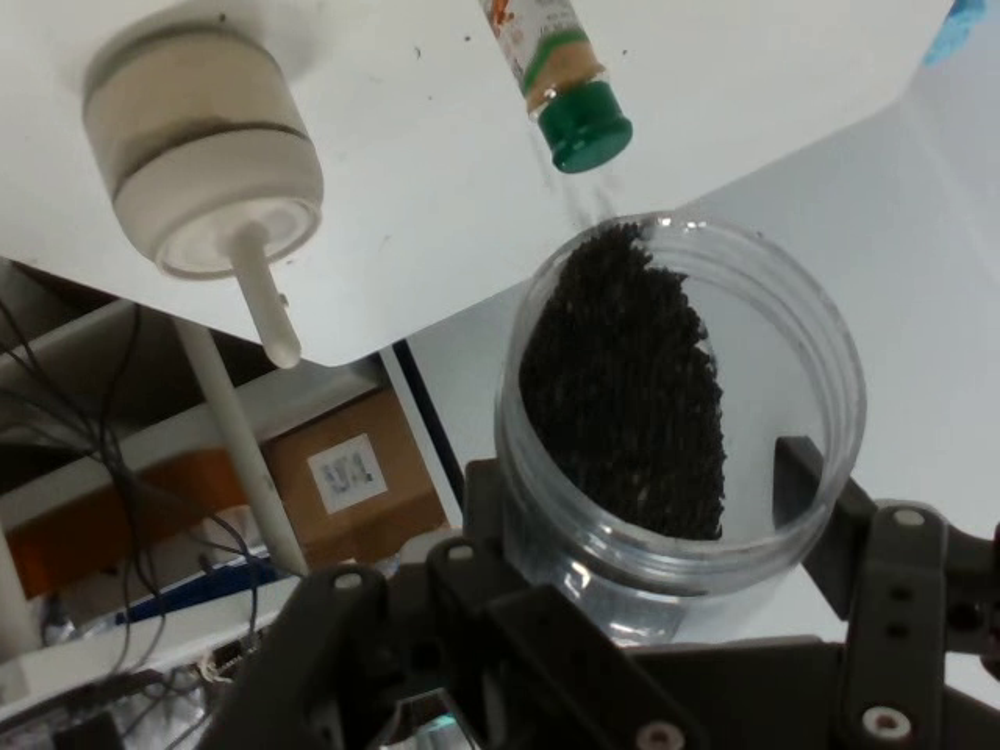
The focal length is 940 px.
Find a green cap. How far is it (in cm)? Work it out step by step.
Location: (585, 125)
Edges: (570, 89), (601, 164)
Span in the image = sqrt((601 - 570)^2 + (164 - 89)^2) = 81 px
Physical span: about 3.6 cm
Distance from the camera = focal length * physical span / span in the image = 940 * 3.6 / 81 = 41.8 cm
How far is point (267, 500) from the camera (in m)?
1.253
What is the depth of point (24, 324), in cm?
156.4
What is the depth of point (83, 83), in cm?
38.1
